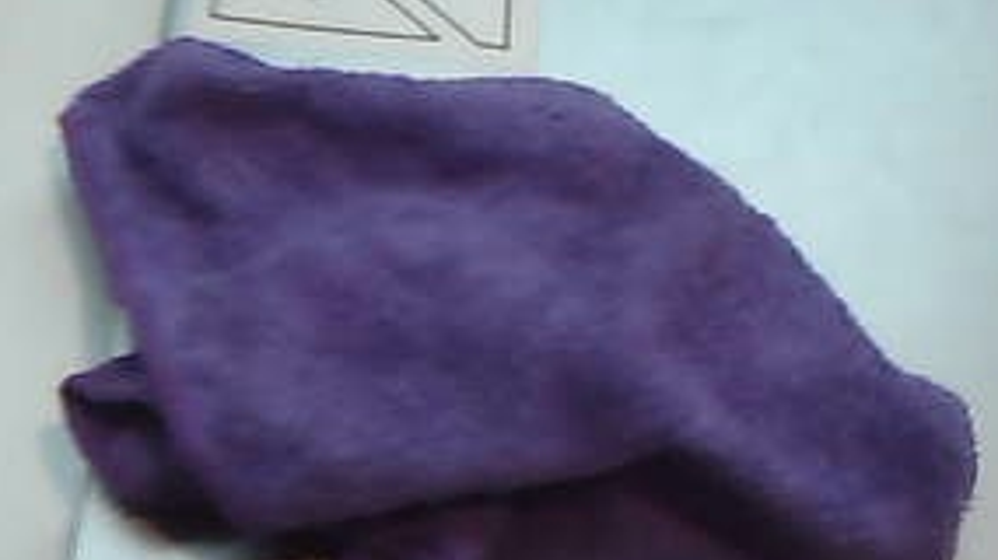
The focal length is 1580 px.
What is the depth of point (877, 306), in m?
0.379
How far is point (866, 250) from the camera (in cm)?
38.6
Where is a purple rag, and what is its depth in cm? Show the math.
Pixel: (484, 355)
Endpoints: (75, 374), (915, 374)
Apparent size = 915 − 75 = 840 px
Real size ≈ 17.0 cm
Depth = focal length × real size ÷ apparent size = 1580 × 17.0 ÷ 840 = 32.0 cm
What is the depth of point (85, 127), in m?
0.379
